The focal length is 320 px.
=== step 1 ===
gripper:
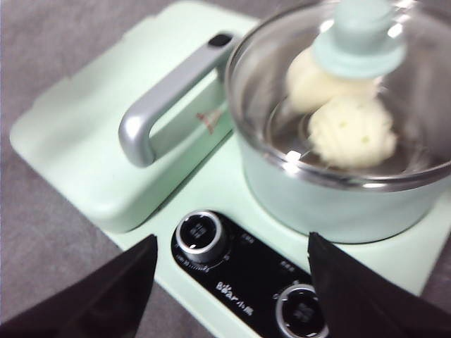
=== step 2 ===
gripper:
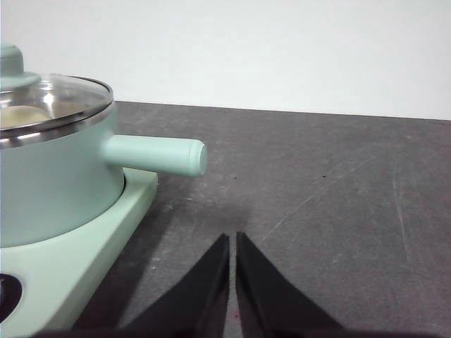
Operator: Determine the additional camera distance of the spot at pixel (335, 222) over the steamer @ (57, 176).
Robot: Around 0.130 m
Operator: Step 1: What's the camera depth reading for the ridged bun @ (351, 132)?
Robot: Around 0.199 m
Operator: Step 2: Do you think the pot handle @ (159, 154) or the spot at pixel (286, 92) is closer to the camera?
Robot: The pot handle @ (159, 154)
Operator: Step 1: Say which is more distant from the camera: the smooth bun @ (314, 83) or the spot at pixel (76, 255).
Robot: The spot at pixel (76, 255)
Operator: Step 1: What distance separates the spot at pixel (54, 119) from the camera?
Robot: Around 0.292 m
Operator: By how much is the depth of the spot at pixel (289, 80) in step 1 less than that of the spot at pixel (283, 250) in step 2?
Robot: 0.076 m
